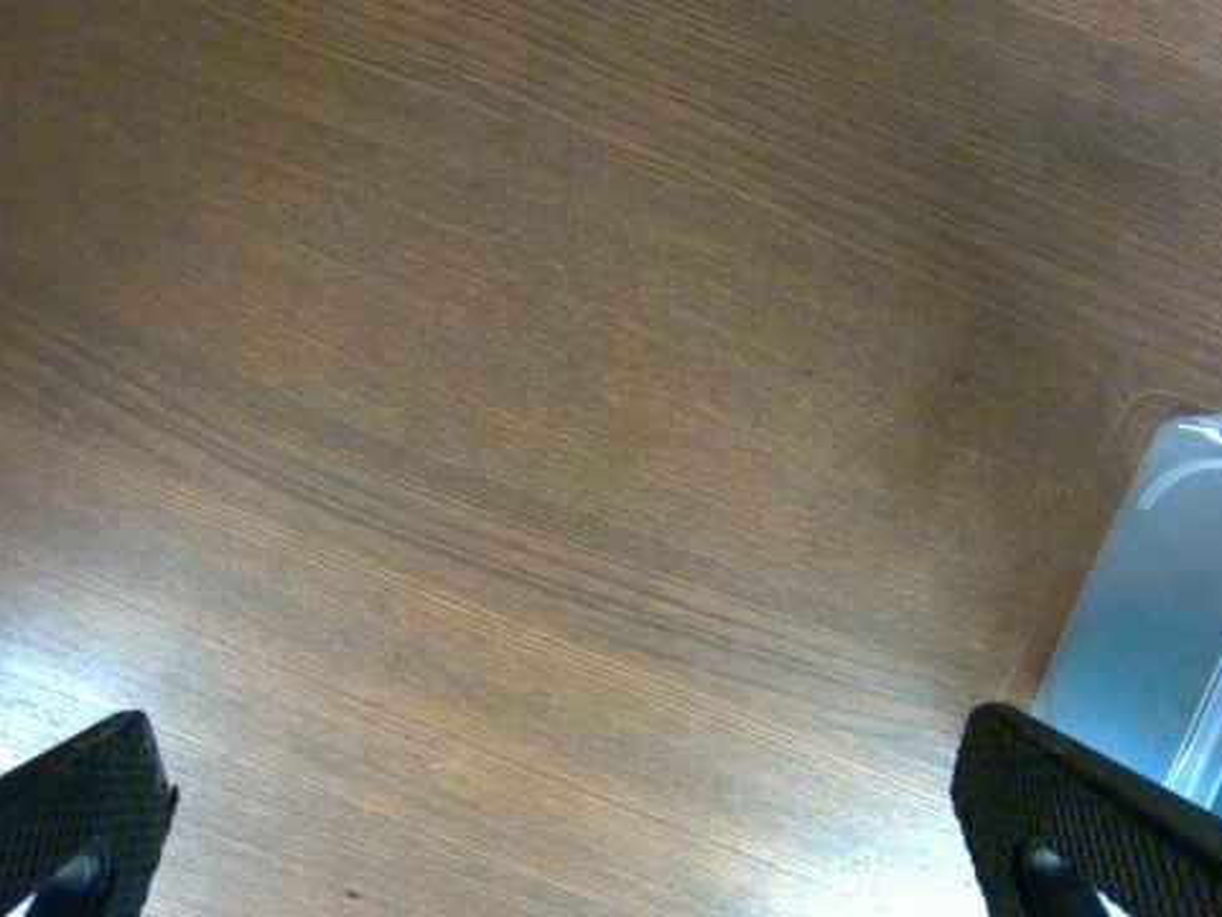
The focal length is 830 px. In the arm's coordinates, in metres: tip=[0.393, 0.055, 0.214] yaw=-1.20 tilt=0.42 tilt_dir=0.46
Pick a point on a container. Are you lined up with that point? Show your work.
Container: pixel (1215, 671)
Going straight down, the gripper lands at: (588, 524)
Error right in the picture ≈ 0.161 m
Error up in the picture ≈ -0.023 m
Picture right, in the arm's axes = (cos(yaw), sin(yaw)) = (cos(-1.20), sin(-1.20)) = (0.362, -0.932)
Picture up, in the arm's axes = (-sin(yaw), cos(yaw)) = (0.932, 0.362)
Move = error right * picture right + error up * picture up = 0.161 * (0.362, -0.932) + (-0.023) * (0.932, 0.362) = (0.037, -0.158) m
Target = tip + move = (0.393, 0.055) + (0.037, -0.158) = (0.430, -0.103) m
Distance to move = sqrt(0.037^2 + (-0.158)^2) = 0.162 m
Lined up (within 0.02 m)? 0.162 >= 0.02, so no
